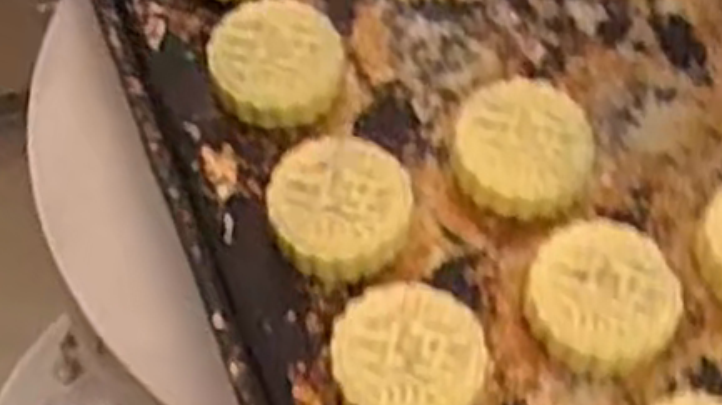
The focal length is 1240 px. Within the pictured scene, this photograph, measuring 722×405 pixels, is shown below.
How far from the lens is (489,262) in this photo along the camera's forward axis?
58.7cm

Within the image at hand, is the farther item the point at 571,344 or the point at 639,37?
the point at 639,37

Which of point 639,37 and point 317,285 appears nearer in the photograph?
point 317,285

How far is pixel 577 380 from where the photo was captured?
0.56 meters

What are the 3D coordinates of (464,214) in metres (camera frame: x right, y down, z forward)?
(0.050, 0.006, 0.604)

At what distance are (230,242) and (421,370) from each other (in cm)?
12.2

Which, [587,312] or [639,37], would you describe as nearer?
[587,312]

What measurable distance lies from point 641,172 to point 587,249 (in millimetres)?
76

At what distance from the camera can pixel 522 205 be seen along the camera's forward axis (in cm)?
59.1

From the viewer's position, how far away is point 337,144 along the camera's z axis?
59.5cm

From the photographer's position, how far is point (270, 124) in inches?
24.36

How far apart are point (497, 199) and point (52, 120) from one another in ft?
0.78

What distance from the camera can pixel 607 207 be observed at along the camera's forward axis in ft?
1.99

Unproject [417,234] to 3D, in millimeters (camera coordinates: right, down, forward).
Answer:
(27, 15, 597)

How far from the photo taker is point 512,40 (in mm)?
656

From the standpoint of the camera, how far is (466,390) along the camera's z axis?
20.88 inches

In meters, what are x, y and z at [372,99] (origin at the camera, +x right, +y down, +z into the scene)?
(0.006, -0.053, 0.640)

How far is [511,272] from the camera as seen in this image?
0.58m

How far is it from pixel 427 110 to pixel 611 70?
9.9 centimetres

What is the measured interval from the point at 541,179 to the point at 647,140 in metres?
0.07

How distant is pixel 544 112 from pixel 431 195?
68 millimetres
